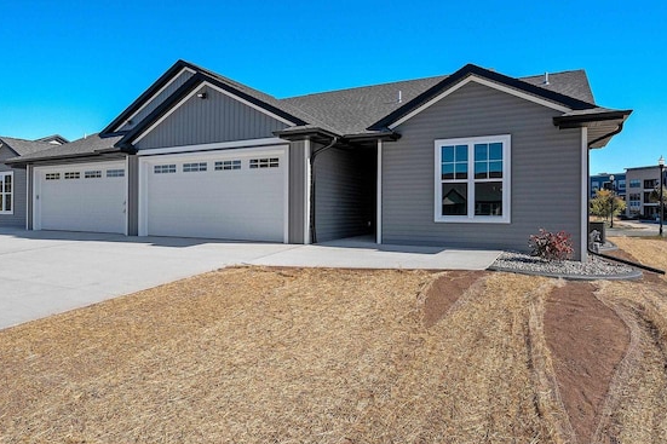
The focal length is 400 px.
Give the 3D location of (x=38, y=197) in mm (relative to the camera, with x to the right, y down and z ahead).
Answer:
(-13092, -1071, 17158)

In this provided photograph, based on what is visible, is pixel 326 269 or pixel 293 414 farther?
pixel 326 269

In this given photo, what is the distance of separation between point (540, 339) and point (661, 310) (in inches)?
93.5

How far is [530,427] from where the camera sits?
2619mm

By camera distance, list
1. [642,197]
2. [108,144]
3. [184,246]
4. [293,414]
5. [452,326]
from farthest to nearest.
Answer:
[642,197]
[108,144]
[184,246]
[452,326]
[293,414]

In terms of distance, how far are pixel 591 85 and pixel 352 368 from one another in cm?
1278

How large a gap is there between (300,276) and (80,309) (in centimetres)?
346

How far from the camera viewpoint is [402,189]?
1139 centimetres

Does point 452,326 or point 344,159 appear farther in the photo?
point 344,159

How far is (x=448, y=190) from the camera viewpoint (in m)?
10.8

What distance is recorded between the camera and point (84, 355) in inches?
147

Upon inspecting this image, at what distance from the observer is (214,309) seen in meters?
5.30

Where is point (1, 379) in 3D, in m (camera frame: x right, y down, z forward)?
(-2.70, 1.28, 3.18)

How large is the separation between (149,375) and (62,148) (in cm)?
1800

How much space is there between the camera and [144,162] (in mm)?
14287

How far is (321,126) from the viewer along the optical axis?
11567 millimetres

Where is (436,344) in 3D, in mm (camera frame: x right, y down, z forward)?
(1010, 1204, 4079)

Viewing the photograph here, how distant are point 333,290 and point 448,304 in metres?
1.71

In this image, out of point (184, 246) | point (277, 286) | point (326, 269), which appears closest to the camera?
point (277, 286)

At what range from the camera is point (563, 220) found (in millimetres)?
9743

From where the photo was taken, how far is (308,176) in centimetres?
1161

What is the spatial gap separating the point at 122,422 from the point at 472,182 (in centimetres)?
973

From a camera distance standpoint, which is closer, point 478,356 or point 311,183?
point 478,356
